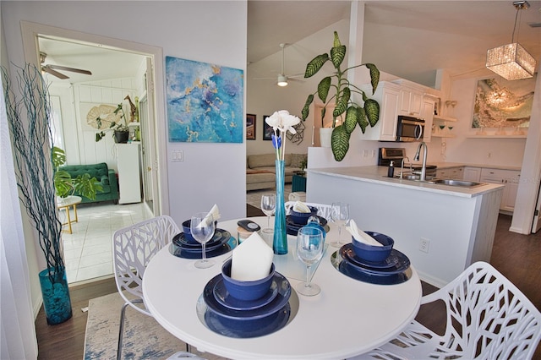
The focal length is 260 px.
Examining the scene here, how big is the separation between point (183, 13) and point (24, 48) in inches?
48.5

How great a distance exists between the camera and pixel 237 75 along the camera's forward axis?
8.82 feet

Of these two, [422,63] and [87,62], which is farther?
[422,63]

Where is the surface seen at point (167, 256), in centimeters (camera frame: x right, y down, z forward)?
(-47, 35, 116)

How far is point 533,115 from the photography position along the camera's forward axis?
343cm

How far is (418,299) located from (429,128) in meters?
4.15

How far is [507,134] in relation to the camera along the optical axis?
4.52 metres

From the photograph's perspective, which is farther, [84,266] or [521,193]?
[521,193]

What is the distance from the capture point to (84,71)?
3287mm

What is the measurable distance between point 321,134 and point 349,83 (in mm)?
709

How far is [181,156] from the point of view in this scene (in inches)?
97.2

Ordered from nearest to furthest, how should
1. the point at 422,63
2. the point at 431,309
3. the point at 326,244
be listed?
1. the point at 326,244
2. the point at 431,309
3. the point at 422,63

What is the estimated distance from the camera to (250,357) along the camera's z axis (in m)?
0.64

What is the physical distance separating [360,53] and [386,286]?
10.0 feet

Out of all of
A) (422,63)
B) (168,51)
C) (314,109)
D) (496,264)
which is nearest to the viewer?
(168,51)

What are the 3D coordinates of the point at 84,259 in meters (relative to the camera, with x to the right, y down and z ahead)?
(-1.97, 0.85, 2.71)

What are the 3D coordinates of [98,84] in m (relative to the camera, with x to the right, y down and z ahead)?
(-3.46, -1.91, 5.14)

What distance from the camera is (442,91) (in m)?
4.84

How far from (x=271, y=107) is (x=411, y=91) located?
4425 millimetres

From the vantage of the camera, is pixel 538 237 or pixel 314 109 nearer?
pixel 538 237

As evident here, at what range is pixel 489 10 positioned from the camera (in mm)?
2775

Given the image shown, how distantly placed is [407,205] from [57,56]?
4781 millimetres

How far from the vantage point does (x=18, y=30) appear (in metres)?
1.72
